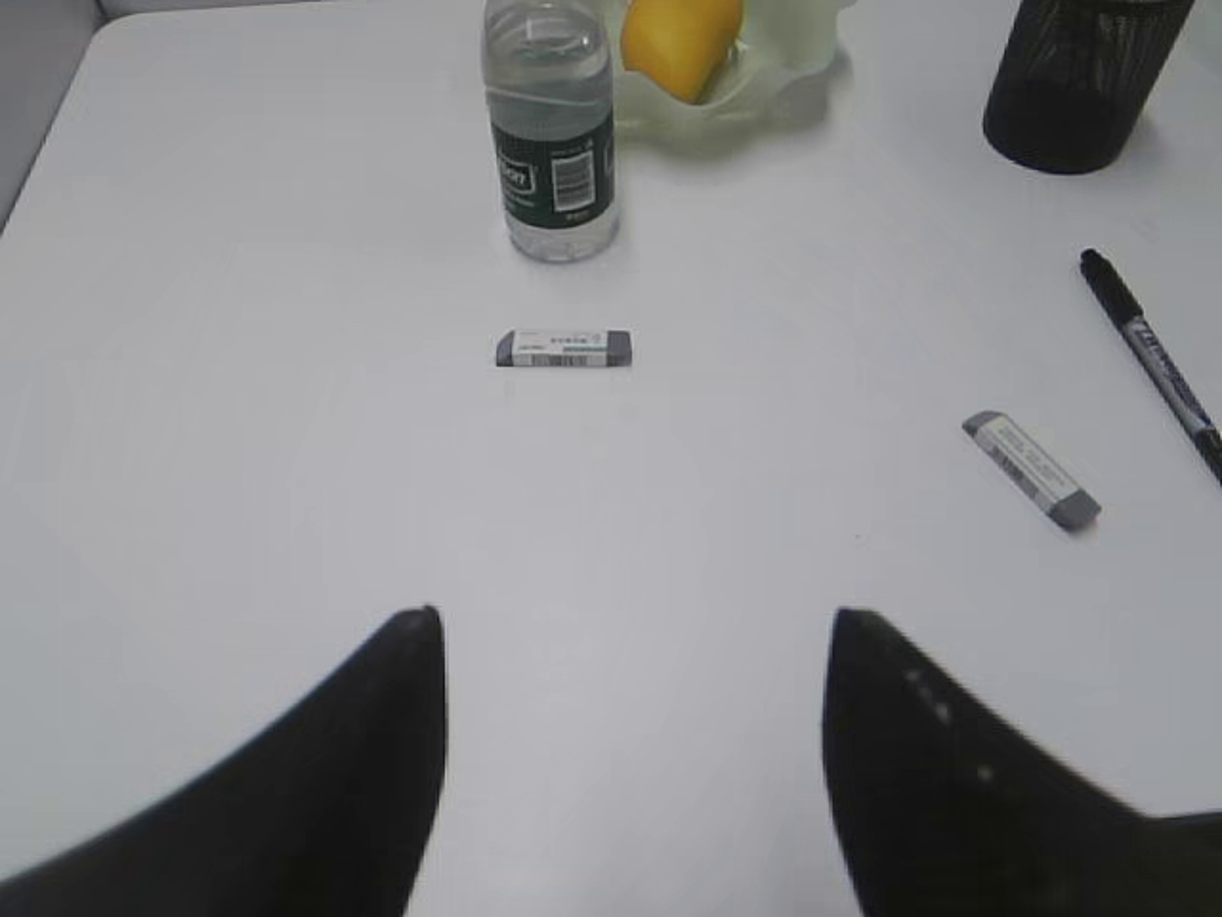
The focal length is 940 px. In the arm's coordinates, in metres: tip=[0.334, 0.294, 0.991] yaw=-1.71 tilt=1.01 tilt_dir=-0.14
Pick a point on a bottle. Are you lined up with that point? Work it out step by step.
Bottle: at (545, 46)
Going straight down, the gripper lands: below the picture
Offset right in the picture ≈ -0.033 m
Offset up in the picture ≈ 0.328 m
Picture right, in the arm's axes = (cos(yaw), sin(yaw)) = (cos(-1.71), sin(-1.71)) = (-0.139, -0.990)
Picture up, in the arm's axes = (-sin(yaw), cos(yaw)) = (0.990, -0.139)
Move = offset right · picture right + offset up · picture up = -0.033 · (-0.139, -0.990) + 0.328 · (0.990, -0.139) = (0.329, -0.013) m
New position = tip + move = (0.334, 0.294) + (0.329, -0.013) = (0.663, 0.281) m
Length of the move = √(0.329² + (-0.013)²) = 0.329 m
Lined up (within 0.02 m)? 0.329 ≥ 0.02, so no
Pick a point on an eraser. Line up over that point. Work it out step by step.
Eraser: at (524, 348)
Going straight down, the gripper lands: below the picture
Offset right in the picture ≈ -0.047 m
Offset up in the picture ≈ 0.253 m
Picture right, in the arm's axes = (cos(yaw), sin(yaw)) = (cos(-1.71), sin(-1.71)) = (-0.139, -0.990)
Picture up, in the arm's axes = (-sin(yaw), cos(yaw)) = (0.990, -0.139)
Move = offset right · picture right + offset up · picture up = -0.047 · (-0.139, -0.990) + 0.253 · (0.990, -0.139) = (0.257, 0.011) m
New position = tip + move = (0.334, 0.294) + (0.257, 0.011) = (0.591, 0.305) m
Length of the move = √(0.257² + 0.011²) = 0.257 m
Lined up before moving (within 0.02 m)? 0.257 ≥ 0.02, so no
